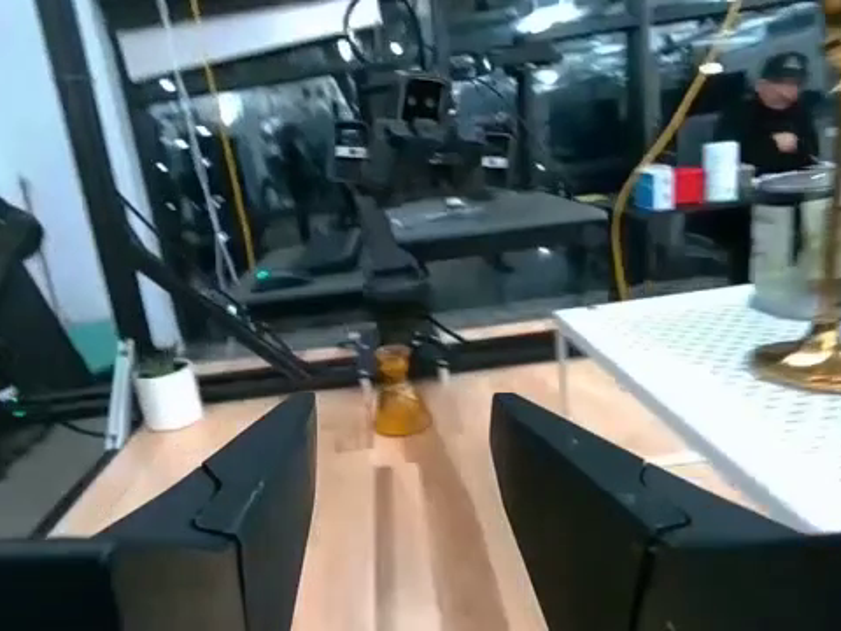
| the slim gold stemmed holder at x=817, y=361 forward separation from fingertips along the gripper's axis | 17.2 centimetres. |
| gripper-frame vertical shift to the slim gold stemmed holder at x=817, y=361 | Down: 7.0 centimetres. |
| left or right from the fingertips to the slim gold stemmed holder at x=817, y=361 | Right. |
